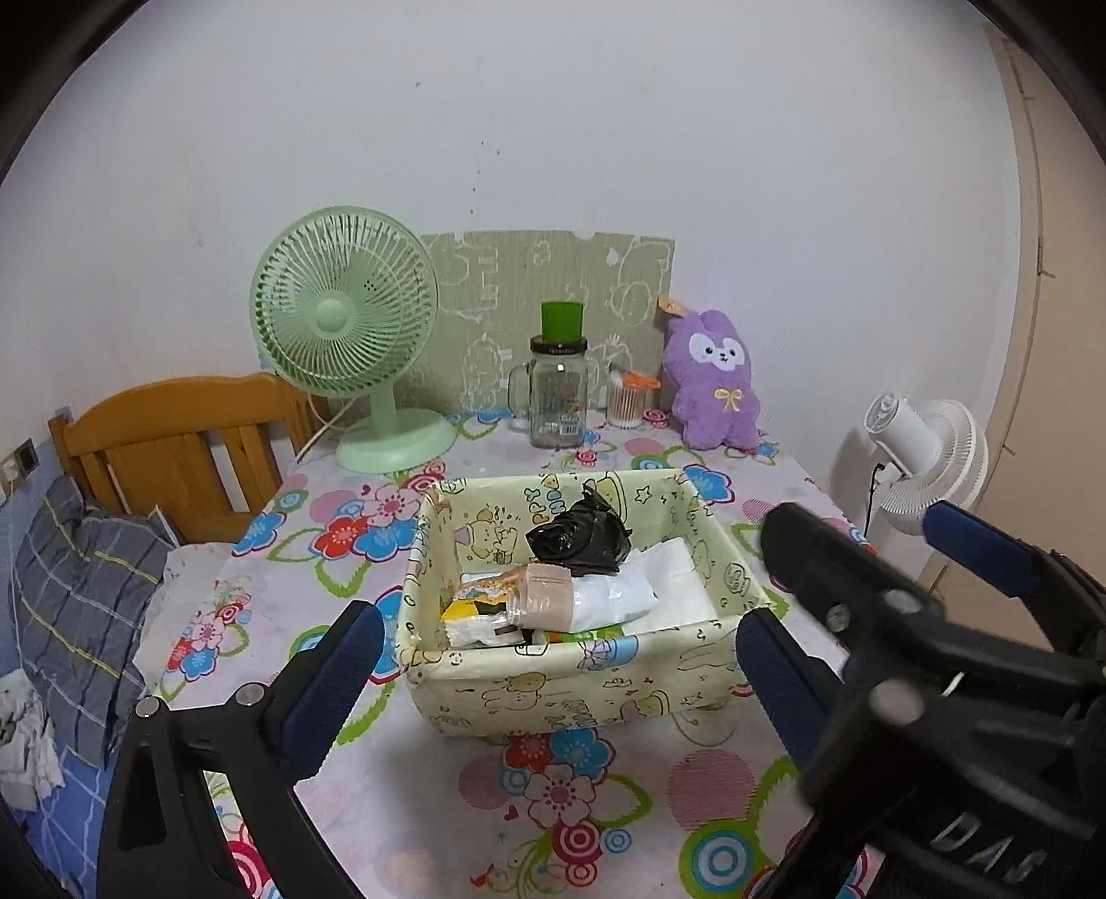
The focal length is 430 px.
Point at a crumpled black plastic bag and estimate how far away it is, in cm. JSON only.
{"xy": [579, 538], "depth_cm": 23.8}
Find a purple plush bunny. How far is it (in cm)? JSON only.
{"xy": [713, 381], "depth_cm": 55.6}
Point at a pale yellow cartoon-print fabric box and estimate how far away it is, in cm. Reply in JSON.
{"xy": [574, 678], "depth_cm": 19.8}
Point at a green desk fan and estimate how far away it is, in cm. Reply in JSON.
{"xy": [346, 326], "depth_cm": 37.1}
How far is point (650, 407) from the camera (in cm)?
70.0
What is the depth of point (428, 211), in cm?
50.7
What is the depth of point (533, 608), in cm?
22.0
